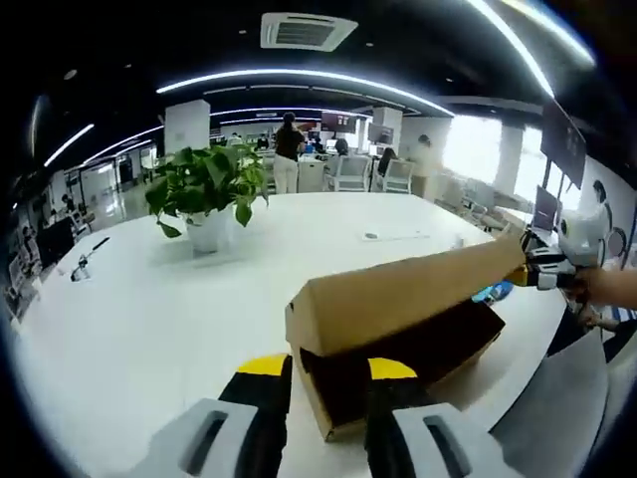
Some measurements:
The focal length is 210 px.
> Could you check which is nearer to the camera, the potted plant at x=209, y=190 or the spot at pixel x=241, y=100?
The potted plant at x=209, y=190
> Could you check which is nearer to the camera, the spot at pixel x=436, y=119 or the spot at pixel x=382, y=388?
The spot at pixel x=382, y=388
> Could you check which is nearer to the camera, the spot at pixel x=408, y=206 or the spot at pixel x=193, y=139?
The spot at pixel x=408, y=206
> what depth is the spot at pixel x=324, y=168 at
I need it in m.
Approximately 2.99 meters
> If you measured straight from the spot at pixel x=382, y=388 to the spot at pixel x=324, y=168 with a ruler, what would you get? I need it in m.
Approximately 3.25 meters
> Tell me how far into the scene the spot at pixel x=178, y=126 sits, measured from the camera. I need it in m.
Approximately 3.42 meters
